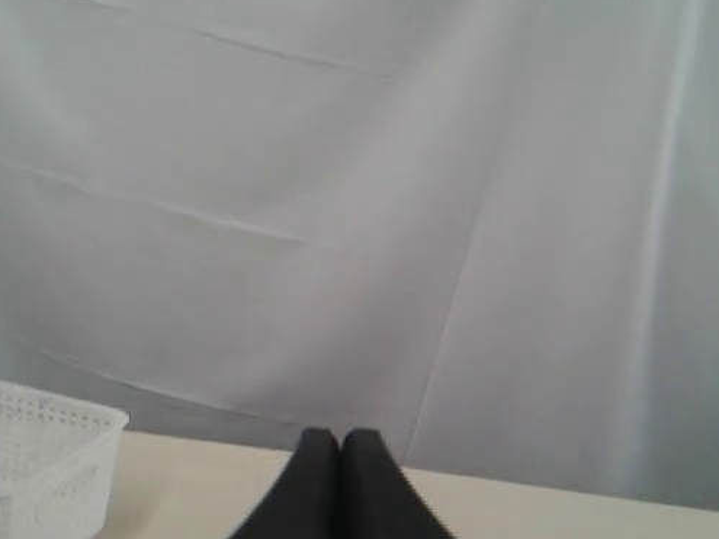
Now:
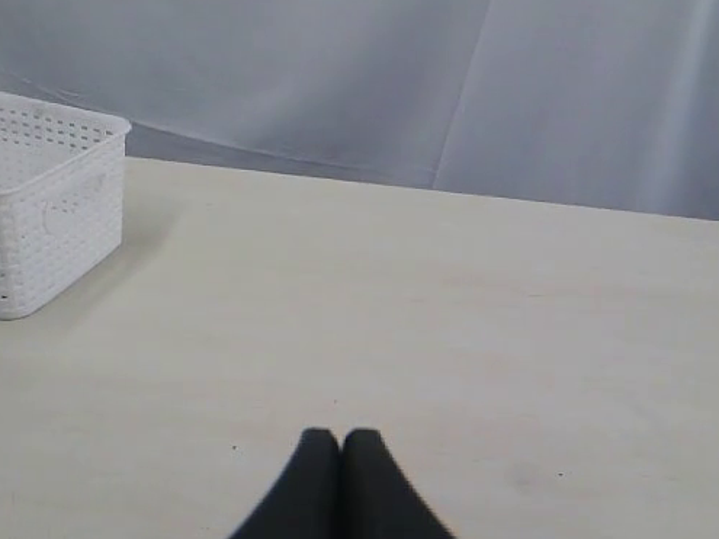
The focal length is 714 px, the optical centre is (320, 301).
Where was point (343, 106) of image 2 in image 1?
[323, 378]
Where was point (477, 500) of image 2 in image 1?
out of view
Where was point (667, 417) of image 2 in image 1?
out of view
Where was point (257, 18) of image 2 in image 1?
[248, 302]
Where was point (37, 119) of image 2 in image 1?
[41, 409]
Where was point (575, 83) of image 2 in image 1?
[534, 366]
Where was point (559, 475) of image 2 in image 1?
out of view
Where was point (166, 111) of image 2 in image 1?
[158, 378]
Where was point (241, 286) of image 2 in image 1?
out of view
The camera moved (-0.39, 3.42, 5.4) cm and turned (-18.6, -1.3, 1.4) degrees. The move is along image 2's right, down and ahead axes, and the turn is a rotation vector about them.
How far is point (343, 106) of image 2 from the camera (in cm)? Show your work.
Match in image 1: (323, 378)
Lens distortion: small
With the camera's turn undone = (323, 378) rotated by (18.6, 1.3, -1.4) degrees = (339, 143)
Parallax in y = 143 - 106 = 37 px
Pixels from centre = 143 - 301 = -158 px
Depth = (focal length * move down - pixels from centre * move ahead) / parallax = (714 * 3.42 - (-158) * 5.4) / 37 = (2441.88 - (-853.2)) / 37 = 3295.08 / 37 = 89.1 cm
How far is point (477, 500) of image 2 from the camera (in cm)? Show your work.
Match in image 1: out of view, so can't triangulate
Depth by eye ≈ 35.6 cm
